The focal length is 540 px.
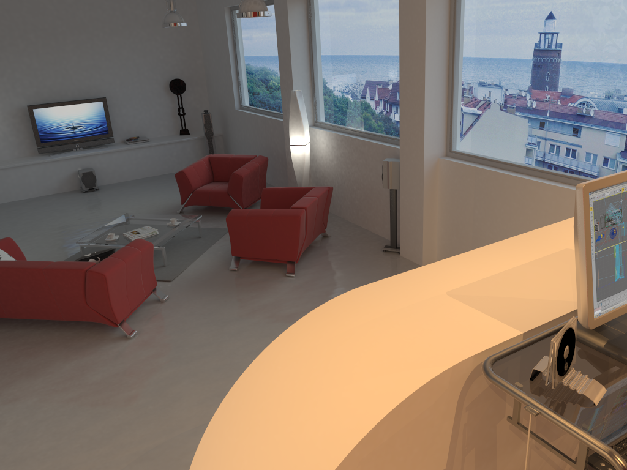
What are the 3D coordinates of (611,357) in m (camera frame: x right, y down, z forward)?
(0.75, 0.31, 1.36)

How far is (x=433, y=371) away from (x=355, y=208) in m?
6.06

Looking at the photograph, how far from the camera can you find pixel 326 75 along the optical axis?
7.49 m

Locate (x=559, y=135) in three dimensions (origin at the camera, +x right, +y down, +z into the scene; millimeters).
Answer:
(2065, -834, 4550)

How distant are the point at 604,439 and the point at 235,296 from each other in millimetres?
4747

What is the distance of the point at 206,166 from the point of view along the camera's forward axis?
28.2 feet

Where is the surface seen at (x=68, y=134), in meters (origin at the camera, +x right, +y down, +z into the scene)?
(-4.57, -1.87, 10.14)

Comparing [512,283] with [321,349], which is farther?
[512,283]

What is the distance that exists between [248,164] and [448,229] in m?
3.49

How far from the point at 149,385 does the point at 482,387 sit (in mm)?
3410

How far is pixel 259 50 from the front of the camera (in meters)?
9.12

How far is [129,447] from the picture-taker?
365cm

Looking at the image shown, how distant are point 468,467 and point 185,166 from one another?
1020 cm

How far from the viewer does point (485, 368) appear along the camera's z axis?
4.41 feet

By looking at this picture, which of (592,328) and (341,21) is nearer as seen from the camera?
(592,328)

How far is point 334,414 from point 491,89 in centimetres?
442

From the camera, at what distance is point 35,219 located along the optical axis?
8570 mm

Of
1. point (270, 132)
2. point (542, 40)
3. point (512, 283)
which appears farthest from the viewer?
point (270, 132)

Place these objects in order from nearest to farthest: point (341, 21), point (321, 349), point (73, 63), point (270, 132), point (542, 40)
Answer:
point (321, 349) → point (542, 40) → point (341, 21) → point (270, 132) → point (73, 63)

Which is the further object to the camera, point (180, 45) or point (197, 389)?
point (180, 45)

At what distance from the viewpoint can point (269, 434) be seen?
145cm

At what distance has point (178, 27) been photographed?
35.4ft

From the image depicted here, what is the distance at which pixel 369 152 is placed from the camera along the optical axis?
679 cm
